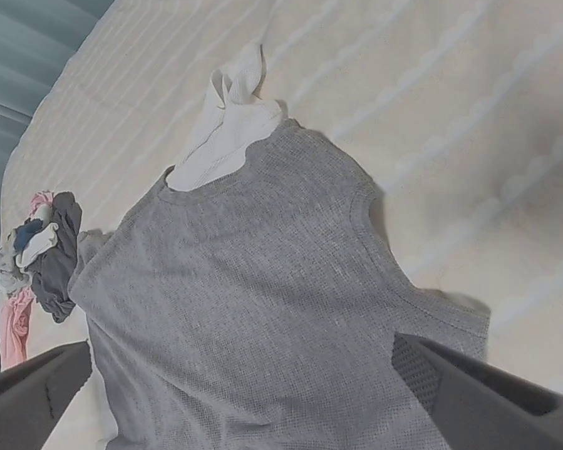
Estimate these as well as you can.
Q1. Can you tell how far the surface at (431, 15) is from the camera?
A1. The camera is 28.8 cm from the surface at (431, 15).

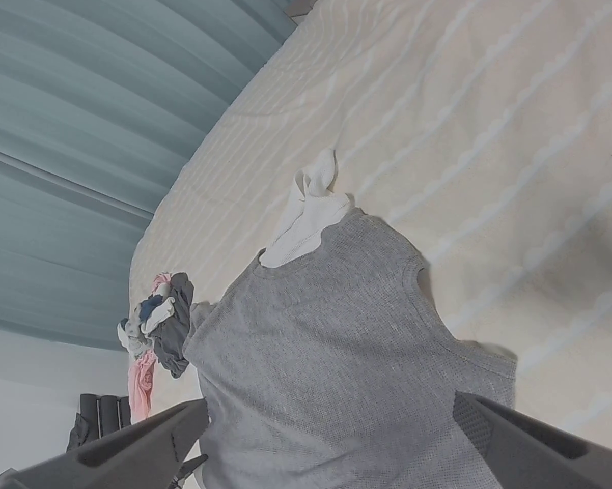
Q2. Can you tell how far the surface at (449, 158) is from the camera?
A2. The camera is 31.0 cm from the surface at (449, 158).

